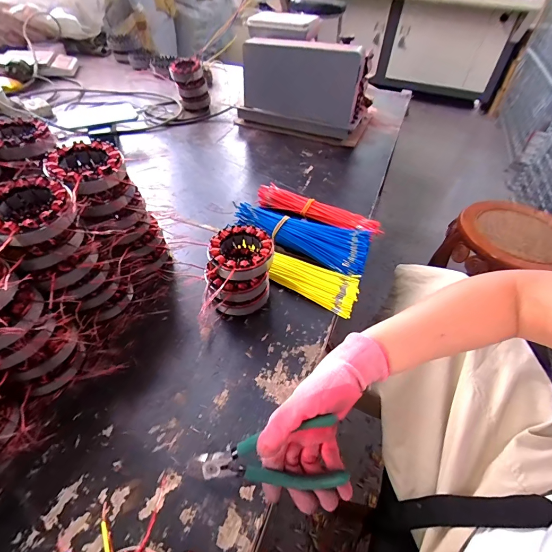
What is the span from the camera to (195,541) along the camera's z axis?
11.93 inches

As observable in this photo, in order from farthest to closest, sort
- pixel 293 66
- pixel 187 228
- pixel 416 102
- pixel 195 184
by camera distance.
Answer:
1. pixel 416 102
2. pixel 293 66
3. pixel 195 184
4. pixel 187 228

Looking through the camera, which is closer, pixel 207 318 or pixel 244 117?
pixel 207 318

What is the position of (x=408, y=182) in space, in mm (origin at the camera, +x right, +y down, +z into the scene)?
(612, -431, 1514)

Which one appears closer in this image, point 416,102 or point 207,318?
point 207,318

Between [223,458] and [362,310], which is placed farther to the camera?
[362,310]

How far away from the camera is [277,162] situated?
789mm

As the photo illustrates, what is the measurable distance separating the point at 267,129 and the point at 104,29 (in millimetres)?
1139

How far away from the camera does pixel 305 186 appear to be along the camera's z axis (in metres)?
0.716

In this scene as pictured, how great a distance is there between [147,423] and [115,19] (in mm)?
1805

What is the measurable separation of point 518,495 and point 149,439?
0.408 m

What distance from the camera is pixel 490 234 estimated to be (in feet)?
2.961

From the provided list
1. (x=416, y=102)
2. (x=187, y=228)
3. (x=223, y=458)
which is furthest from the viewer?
(x=416, y=102)

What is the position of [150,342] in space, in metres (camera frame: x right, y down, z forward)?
(-0.172, 0.091, 0.451)

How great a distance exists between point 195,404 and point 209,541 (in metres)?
0.133

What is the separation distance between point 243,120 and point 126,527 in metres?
0.901

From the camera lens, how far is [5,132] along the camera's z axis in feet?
1.516

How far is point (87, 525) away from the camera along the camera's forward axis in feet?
1.030

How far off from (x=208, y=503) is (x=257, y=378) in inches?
5.46

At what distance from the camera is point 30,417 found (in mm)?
385

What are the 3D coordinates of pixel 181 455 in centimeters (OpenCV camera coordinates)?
(-10.1, 19.3, 35.3)

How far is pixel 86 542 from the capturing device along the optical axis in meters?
0.304

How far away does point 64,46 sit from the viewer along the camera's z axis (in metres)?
1.241
